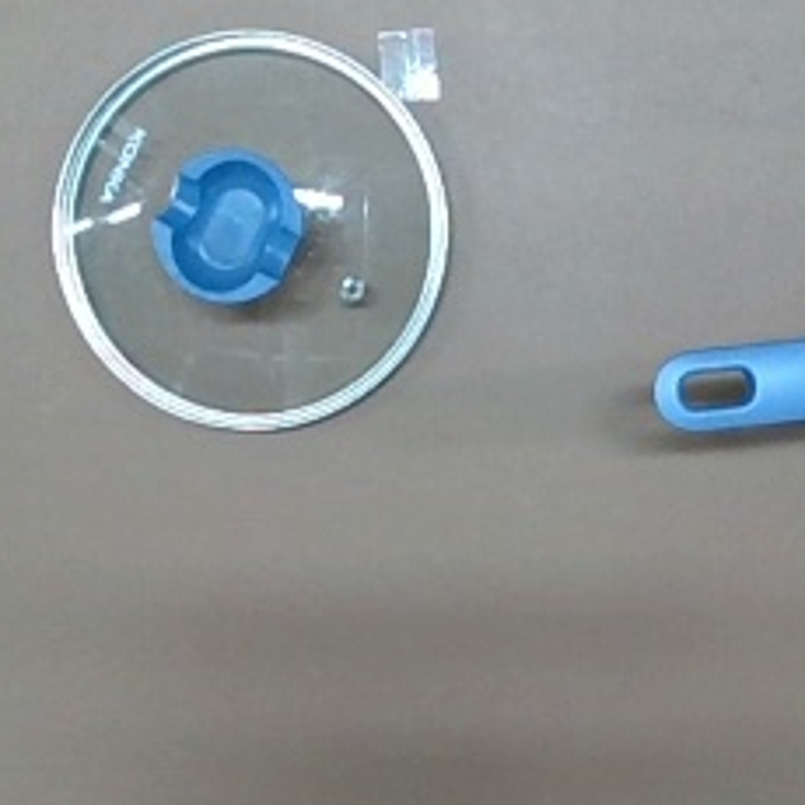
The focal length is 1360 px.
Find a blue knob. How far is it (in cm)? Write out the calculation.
Pixel: (232, 225)
Endpoints: (195, 296), (264, 158)
Apparent size = sqrt((264 - 195)^2 + (296 - 158)^2) = 154 px
Physical size: about 6.1 cm
Depth = focal length * physical size / apparent size = 1360 * 6.1 / 154 = 53.9 cm
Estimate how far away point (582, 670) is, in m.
0.601
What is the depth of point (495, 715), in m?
0.604
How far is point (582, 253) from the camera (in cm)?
58.7
